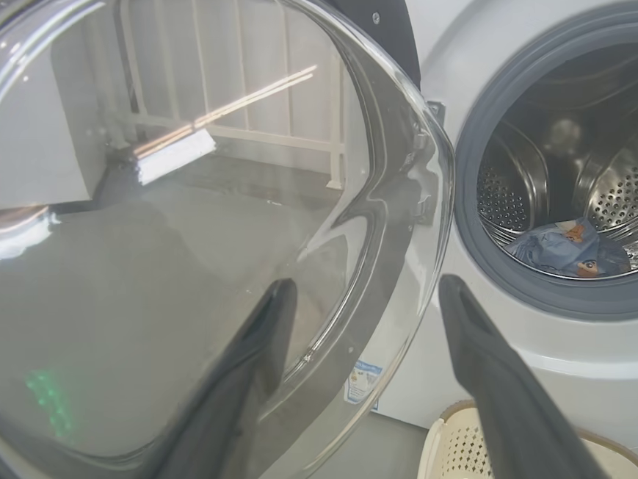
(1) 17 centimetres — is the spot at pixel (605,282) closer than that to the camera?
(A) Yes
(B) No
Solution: (B) No
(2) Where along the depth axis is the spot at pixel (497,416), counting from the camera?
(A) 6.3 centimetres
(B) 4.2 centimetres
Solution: (A) 6.3 centimetres
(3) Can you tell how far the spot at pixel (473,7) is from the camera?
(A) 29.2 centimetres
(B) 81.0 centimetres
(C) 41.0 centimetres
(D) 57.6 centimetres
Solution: (A) 29.2 centimetres
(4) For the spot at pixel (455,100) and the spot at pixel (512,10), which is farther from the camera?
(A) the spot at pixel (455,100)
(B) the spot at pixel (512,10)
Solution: (A) the spot at pixel (455,100)
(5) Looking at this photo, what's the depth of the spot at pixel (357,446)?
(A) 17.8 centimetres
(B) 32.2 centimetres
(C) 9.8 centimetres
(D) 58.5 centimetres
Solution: (D) 58.5 centimetres
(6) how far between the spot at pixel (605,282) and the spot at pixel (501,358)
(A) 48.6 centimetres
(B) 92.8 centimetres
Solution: (A) 48.6 centimetres
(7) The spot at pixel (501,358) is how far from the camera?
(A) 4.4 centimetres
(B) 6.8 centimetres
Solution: (B) 6.8 centimetres
